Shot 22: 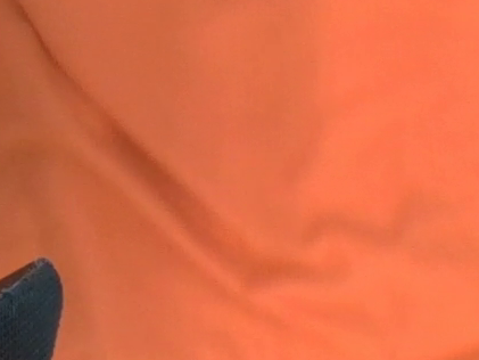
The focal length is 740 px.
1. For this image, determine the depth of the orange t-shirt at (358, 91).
345 mm.
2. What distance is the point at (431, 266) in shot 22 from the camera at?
373 mm.
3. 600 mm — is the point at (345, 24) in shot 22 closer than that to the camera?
Yes.
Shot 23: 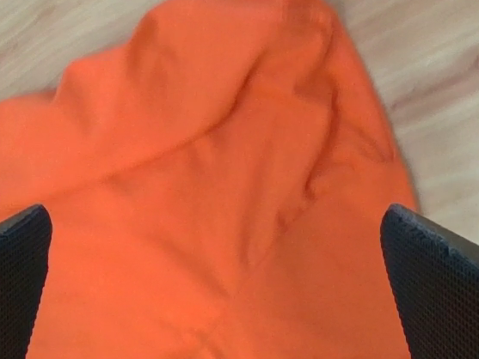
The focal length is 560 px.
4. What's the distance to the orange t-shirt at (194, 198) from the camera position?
384 mm.
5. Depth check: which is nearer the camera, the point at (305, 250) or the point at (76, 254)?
The point at (305, 250).
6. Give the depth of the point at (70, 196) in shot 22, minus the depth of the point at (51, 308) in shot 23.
-123 mm.
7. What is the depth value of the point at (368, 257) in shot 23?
339 mm.
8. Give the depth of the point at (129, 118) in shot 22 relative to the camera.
306 mm.
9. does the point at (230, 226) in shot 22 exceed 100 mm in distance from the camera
Yes.
